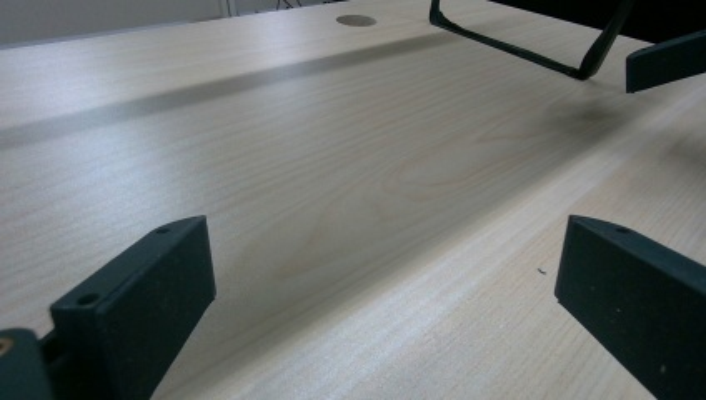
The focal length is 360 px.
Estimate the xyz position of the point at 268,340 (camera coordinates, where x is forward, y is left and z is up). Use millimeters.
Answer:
(133, 31, -52)

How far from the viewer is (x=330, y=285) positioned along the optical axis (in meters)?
0.153

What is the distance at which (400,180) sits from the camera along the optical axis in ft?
0.689

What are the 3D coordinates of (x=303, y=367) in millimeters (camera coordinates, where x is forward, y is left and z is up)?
(127, 17, -59)

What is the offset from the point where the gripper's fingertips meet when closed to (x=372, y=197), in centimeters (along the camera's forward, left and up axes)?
(8.4, -0.1, 0.9)

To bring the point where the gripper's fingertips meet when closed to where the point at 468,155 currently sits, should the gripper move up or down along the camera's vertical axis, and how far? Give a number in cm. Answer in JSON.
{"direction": "up", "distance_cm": 3.6}

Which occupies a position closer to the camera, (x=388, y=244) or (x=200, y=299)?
(x=200, y=299)

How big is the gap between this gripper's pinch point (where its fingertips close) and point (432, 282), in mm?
58

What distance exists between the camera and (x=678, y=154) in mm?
250

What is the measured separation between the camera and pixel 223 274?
0.155 metres

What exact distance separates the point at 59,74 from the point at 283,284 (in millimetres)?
284

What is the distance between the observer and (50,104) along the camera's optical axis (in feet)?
0.831

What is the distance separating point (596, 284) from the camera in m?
0.081

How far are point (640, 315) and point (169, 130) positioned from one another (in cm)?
25.3

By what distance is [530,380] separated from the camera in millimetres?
127

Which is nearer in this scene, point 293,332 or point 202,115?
point 293,332

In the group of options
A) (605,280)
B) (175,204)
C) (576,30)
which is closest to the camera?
(605,280)

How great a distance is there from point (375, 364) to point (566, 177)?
171mm

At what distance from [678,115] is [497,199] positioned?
0.222 m

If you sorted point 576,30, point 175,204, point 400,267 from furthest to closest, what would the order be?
point 576,30
point 175,204
point 400,267

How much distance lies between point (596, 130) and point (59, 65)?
17.16 inches

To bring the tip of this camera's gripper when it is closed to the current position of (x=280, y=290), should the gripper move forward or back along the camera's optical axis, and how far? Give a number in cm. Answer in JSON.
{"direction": "forward", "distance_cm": 3.6}

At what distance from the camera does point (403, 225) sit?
0.182 m

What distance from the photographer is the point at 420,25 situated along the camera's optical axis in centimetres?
44.4

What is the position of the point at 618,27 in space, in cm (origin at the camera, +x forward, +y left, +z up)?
(31.4, -23.3, 15.1)

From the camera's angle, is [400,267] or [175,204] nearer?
[400,267]

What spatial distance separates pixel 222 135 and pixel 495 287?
0.185 metres
